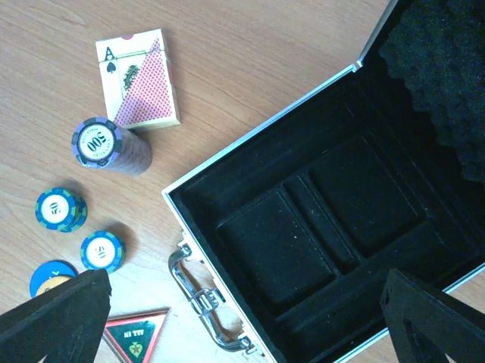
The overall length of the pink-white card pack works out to 9 cm.
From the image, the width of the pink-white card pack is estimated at 6 cm.
